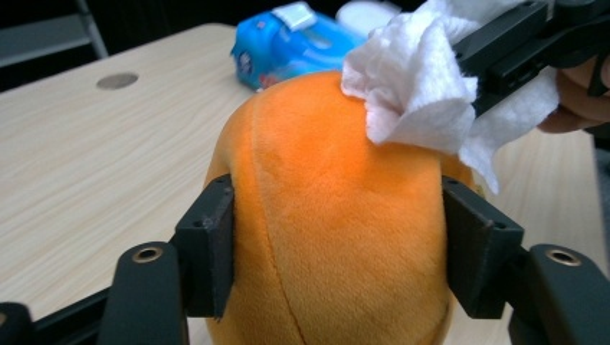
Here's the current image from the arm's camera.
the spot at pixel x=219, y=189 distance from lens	8cm.
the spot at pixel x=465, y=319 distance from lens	17cm.
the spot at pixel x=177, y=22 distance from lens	148cm.
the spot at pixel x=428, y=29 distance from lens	8cm.
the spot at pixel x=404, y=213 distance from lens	8cm.
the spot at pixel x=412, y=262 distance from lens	7cm.
